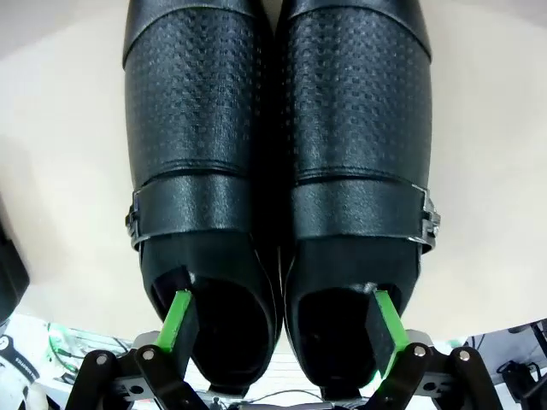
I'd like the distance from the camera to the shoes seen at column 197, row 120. Around 113 millimeters.
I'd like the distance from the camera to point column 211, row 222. Around 115 millimeters.
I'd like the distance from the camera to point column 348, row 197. Around 109 millimeters.
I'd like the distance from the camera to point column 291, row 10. Around 112 millimeters.
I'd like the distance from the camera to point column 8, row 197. Around 218 millimeters.
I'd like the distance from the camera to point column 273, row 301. Around 136 millimeters.
